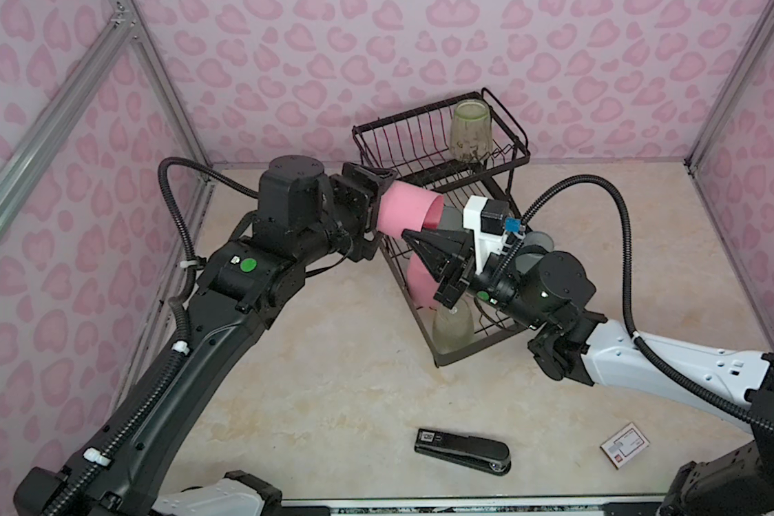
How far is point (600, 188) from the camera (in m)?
0.604
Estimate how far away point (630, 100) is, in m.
1.140
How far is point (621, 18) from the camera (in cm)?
99.0
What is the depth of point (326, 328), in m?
0.964
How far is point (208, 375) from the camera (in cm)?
45.6
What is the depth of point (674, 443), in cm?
82.9
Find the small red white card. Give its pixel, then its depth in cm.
(628, 442), 82.2 cm
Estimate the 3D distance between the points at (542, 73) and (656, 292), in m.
0.500
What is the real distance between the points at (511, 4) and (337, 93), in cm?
40.4
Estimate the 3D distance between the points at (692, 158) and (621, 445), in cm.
73.1
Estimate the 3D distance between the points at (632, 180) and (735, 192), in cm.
21.3
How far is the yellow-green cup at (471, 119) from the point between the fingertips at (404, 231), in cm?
33.2
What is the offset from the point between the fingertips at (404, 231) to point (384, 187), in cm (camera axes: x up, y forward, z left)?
5.5, -2.2, 2.4
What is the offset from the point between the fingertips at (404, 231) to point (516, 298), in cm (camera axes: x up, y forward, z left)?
-8.0, -3.4, -13.7
